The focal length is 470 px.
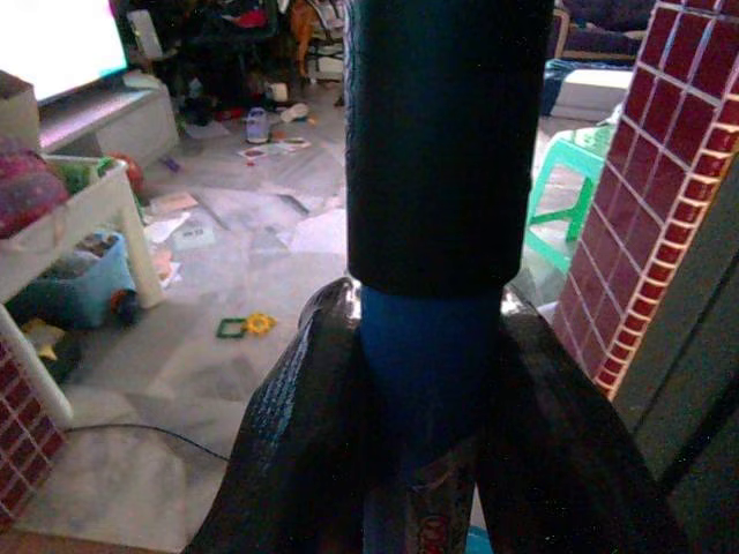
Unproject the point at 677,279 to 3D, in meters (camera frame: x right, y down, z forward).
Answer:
(0.251, 0.007, 0.380)

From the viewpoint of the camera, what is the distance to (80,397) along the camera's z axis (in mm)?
1035

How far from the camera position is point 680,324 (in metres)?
0.40

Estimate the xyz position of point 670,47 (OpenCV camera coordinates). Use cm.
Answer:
(24.8, -18.3, 38.5)

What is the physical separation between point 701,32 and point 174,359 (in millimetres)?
1127

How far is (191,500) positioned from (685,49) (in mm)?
966

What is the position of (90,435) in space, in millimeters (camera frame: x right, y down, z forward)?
(-569, 338, 964)

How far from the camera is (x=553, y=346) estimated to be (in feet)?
0.23

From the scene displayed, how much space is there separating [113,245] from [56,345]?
11.94 inches

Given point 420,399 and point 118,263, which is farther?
point 118,263

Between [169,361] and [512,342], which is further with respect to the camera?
[169,361]

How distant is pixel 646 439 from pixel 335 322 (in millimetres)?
554

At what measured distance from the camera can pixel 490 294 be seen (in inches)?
2.45

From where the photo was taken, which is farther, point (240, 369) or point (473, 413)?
point (240, 369)

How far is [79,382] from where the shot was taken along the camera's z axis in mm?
1070

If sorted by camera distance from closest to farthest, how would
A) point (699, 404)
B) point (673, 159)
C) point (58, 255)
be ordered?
point (673, 159) → point (699, 404) → point (58, 255)

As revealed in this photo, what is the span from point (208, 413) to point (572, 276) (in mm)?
794

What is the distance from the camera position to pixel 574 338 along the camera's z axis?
545 mm

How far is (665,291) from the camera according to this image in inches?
15.36

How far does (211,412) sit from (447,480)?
1033 mm

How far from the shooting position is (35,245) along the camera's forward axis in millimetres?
868

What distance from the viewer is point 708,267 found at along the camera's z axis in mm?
362

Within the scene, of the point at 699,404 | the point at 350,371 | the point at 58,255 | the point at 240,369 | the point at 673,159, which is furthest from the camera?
the point at 240,369
